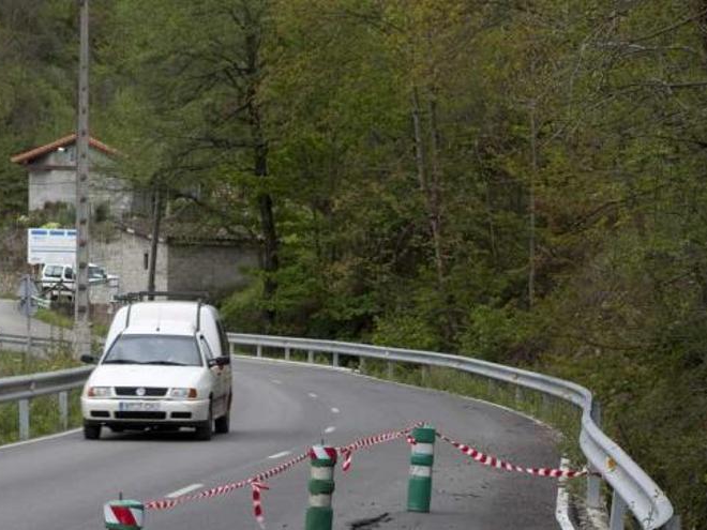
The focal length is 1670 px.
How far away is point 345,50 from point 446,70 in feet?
51.5

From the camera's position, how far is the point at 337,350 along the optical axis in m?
48.8

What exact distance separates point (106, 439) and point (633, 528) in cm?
1086

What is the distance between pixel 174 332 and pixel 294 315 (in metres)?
35.7

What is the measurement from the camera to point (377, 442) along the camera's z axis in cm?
2260

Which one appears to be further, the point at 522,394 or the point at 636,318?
the point at 522,394

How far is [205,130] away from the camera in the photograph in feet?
190

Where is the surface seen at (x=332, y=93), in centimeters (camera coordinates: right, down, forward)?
(-68, -559, 5462)

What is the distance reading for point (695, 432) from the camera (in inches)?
647

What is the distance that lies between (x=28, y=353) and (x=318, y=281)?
22054 mm

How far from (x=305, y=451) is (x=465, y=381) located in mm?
18377

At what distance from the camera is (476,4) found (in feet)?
81.4

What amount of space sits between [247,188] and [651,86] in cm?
4393

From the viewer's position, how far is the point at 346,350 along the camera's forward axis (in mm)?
48068

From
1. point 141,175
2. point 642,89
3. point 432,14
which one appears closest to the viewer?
point 642,89

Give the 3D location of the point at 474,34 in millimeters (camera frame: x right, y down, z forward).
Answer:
(1791, -3424, 24931)

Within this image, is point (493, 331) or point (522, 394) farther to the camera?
point (493, 331)

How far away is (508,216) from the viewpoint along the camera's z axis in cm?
4684

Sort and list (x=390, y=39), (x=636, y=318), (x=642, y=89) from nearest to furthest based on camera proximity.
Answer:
1. (x=642, y=89)
2. (x=636, y=318)
3. (x=390, y=39)

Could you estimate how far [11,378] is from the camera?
76.4ft

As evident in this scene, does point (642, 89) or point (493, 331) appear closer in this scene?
point (642, 89)

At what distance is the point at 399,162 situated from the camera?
4991cm

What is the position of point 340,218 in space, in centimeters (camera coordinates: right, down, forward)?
(-45, -153, 5578)
